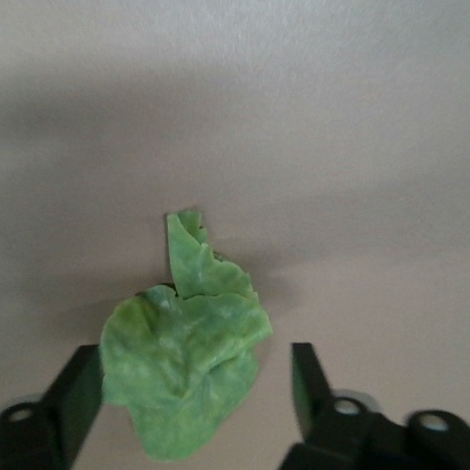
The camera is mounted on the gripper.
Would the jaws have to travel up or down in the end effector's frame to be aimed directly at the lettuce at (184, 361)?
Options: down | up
down
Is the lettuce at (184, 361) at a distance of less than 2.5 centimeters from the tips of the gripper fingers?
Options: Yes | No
No
